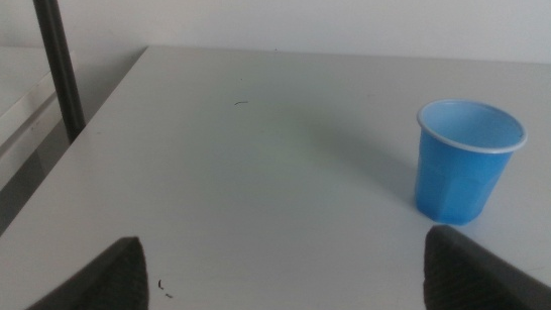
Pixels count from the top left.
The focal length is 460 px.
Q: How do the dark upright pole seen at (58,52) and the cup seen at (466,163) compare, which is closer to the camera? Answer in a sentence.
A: Looking at the dark upright pole seen at (58,52) and the cup seen at (466,163), the camera sits closer to the cup.
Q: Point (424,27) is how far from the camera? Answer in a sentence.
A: Point (424,27) sits 61.5 centimeters from the camera.
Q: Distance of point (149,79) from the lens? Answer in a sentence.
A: The depth of point (149,79) is 56.1 centimeters.
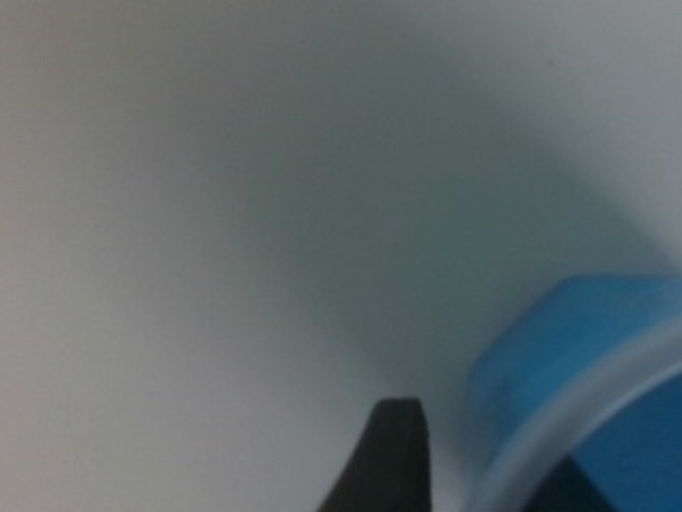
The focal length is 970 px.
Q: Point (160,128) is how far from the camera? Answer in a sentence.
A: Point (160,128) sits 15.3 centimeters from the camera.
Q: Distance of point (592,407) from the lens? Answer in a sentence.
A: The depth of point (592,407) is 15.1 centimeters.
